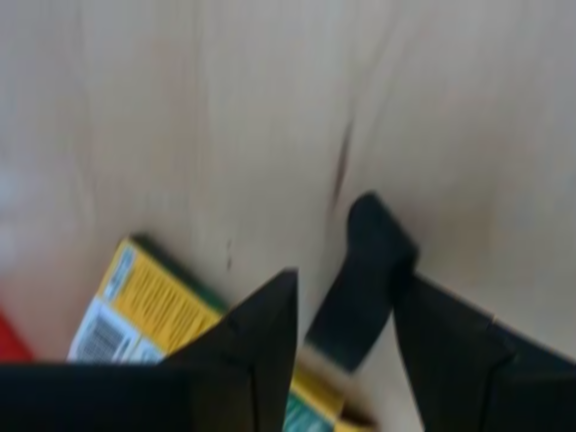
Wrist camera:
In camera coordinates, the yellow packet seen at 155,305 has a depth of 14.2 cm.
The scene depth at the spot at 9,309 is 18.8 cm.
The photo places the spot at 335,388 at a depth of 13.3 cm.
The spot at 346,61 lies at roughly 11.0 cm from the camera.
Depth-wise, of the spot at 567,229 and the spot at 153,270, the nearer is the spot at 567,229.
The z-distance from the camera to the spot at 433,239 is 11.1 cm.
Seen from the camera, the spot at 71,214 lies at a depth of 16.1 cm.
